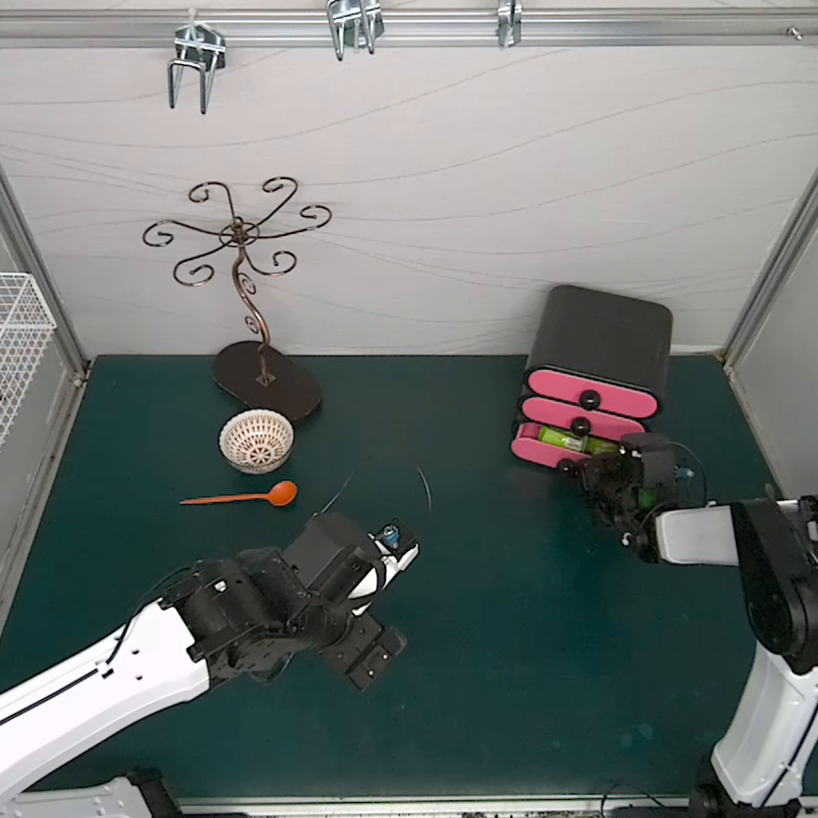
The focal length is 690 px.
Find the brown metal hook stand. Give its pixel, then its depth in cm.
(251, 375), 119.4 cm
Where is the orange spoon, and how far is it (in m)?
(284, 493), 1.045 m
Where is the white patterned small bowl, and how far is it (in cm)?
(256, 442), 110.4 cm
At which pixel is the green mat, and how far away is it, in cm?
(529, 672), 89.2 cm
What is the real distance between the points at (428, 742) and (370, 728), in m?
0.072
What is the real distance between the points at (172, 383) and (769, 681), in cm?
97.1
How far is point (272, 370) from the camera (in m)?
1.193
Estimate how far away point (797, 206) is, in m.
1.049
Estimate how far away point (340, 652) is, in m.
0.655
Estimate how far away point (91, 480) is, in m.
1.089
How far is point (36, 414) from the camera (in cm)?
119.1
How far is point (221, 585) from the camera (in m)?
0.519
